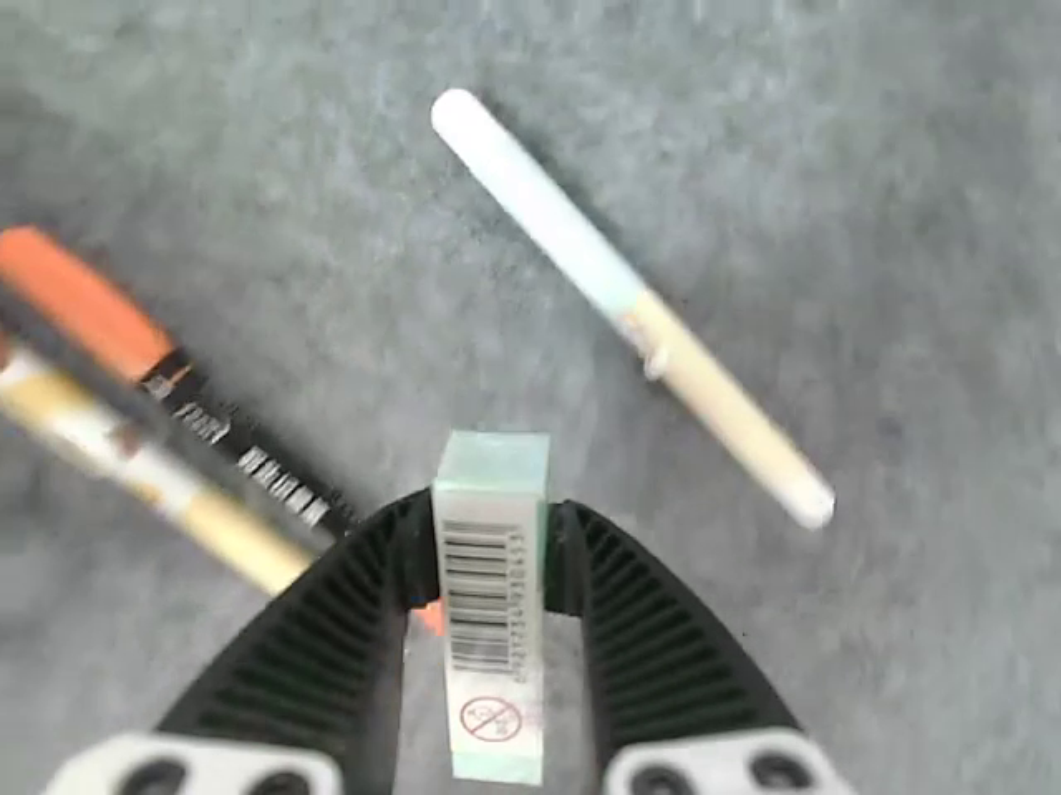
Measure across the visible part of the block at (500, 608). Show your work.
Real size ≈ 1.7 cm
Edges: (443, 608), (542, 609)
Size in pixels = √((542 − 443)² + (609 − 608)²) = 99 px
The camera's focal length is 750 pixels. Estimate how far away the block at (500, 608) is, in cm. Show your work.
Distance from the camera = focal length × real size ÷ size in pixels = 750 × 1.7 ÷ 99 = 12.9 cm
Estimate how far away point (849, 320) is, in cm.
19.5
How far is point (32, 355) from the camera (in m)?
0.171
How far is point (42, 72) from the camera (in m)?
0.160
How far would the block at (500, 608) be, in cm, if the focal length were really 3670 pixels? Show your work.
Distance from the camera = focal length × real size ÷ size in pixels = 3670 × 1.7 ÷ 99 = 63.0 cm
